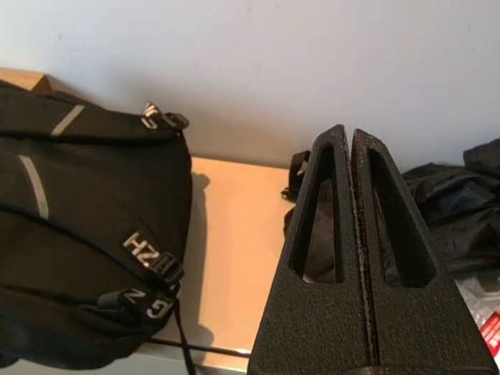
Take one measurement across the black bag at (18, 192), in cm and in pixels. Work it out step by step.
True span ≈ 30.9 cm
Edge pixels: (13, 361), (22, 90)
Apparent span = sqrt((22 - 13)^2 + (361 - 90)^2) = 271 px
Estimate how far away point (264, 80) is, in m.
0.694
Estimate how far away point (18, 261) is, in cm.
45.0
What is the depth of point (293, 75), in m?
0.681
